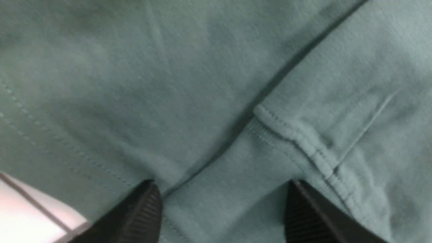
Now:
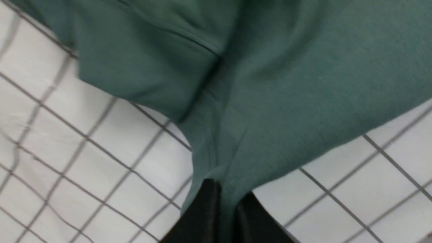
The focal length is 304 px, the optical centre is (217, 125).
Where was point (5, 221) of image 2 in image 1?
out of view
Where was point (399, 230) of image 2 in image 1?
out of view
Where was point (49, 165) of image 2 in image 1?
out of view
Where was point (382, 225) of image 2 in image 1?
out of view
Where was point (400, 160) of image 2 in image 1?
out of view
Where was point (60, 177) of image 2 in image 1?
out of view
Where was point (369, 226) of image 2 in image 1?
out of view
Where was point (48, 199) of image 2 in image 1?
out of view
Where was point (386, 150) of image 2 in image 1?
out of view
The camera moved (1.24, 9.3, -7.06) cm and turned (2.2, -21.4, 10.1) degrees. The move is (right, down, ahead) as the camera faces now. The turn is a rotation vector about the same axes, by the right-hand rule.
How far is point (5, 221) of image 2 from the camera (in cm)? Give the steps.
Same point in image 1: out of view, so can't triangulate
Estimated depth ~ 29.4 cm
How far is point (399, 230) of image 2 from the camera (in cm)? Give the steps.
Same point in image 1: out of view, so can't triangulate
Estimated depth ~ 22.8 cm
